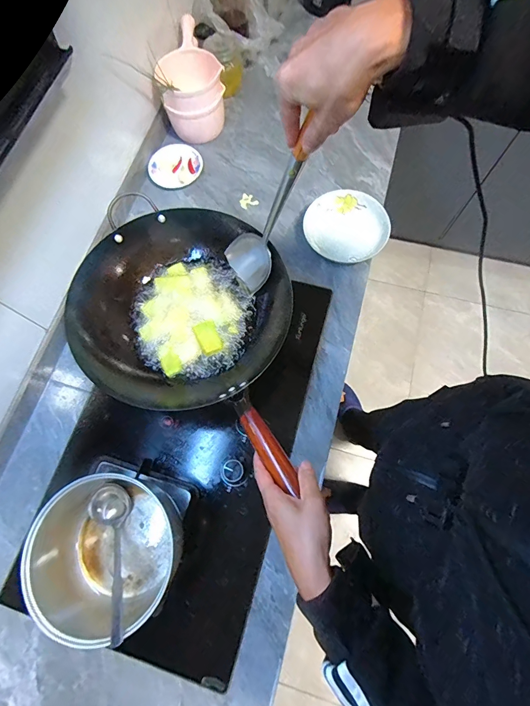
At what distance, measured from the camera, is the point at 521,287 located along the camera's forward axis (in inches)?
56.18

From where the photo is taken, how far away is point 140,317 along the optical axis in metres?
0.66

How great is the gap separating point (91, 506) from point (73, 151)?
0.73 meters

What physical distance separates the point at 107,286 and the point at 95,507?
0.36m

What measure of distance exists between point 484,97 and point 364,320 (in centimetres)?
120.2

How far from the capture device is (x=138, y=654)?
56.9 centimetres

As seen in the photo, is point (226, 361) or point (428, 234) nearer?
point (226, 361)

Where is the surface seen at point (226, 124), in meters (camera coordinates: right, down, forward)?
(-0.096, -0.571, 0.876)

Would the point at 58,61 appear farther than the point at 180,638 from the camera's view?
No

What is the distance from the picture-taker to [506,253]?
1523 mm

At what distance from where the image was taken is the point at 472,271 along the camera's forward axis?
1.46 meters

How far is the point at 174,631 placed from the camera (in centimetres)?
58.4

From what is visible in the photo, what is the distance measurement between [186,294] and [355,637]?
55.4 centimetres

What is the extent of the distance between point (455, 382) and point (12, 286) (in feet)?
4.79

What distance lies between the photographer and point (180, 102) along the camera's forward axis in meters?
0.76

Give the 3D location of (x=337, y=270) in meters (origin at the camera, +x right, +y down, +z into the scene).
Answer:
(0.156, -0.176, 0.757)

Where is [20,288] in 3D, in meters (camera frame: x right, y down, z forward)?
(-0.452, -0.120, 0.651)

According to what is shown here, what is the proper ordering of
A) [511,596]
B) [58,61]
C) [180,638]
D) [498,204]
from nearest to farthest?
[511,596] < [58,61] < [180,638] < [498,204]

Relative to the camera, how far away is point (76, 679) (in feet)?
1.86

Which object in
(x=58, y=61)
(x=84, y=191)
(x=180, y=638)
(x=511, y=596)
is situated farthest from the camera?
(x=84, y=191)

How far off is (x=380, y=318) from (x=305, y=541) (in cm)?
120.5

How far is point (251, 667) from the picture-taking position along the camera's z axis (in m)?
0.56

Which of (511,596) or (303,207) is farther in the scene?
(303,207)
